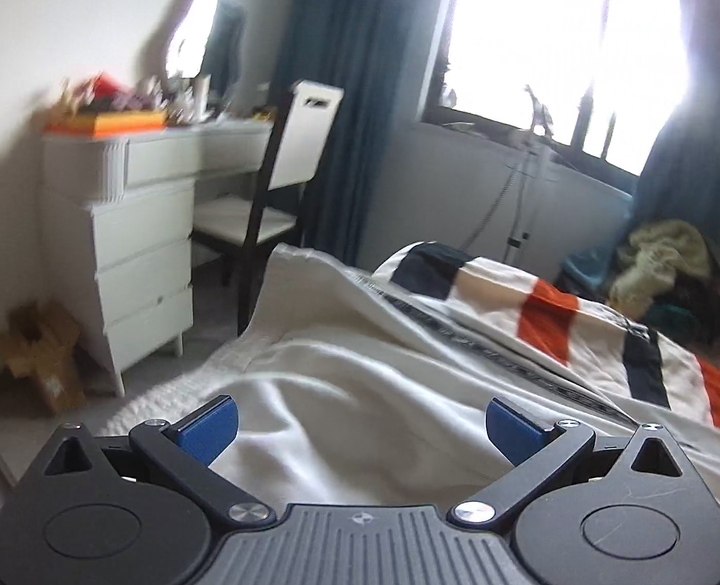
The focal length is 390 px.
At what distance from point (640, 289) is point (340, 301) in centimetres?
126.4

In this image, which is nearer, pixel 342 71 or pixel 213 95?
pixel 213 95

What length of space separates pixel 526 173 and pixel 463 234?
41.5 centimetres

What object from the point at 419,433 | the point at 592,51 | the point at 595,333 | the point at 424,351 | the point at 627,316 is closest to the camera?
the point at 419,433

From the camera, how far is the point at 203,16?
43.53 inches

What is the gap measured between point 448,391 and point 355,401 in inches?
3.53

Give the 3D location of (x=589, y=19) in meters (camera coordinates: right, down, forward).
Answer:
(1.090, -1.323, 1.249)

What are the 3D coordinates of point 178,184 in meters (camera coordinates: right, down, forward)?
(-0.513, -0.307, 0.977)

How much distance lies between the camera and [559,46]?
1381mm

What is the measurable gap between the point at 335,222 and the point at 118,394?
1.251 meters

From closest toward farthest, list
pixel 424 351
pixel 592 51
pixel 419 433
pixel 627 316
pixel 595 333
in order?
pixel 419 433 < pixel 424 351 < pixel 595 333 < pixel 627 316 < pixel 592 51

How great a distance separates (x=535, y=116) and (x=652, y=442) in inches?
58.85

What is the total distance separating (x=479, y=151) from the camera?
160.7 centimetres

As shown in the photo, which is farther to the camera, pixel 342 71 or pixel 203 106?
pixel 342 71

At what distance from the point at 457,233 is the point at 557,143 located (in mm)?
671

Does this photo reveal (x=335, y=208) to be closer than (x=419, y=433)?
No

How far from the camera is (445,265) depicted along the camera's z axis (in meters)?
0.609

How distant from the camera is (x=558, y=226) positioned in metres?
1.541

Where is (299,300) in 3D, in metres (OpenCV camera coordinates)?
(-0.063, 0.008, 0.401)

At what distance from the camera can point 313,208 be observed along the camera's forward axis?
183.1 centimetres

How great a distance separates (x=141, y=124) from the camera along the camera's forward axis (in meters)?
0.836

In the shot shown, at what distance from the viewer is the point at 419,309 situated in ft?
1.360

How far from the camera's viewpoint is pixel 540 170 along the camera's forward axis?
1457mm
